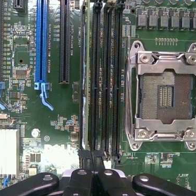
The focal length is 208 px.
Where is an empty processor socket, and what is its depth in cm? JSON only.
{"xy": [165, 92], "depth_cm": 19.4}
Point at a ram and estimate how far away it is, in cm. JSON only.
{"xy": [86, 74], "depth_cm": 18.8}
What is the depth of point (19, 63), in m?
0.190
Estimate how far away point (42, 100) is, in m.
0.183
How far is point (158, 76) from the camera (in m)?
0.193
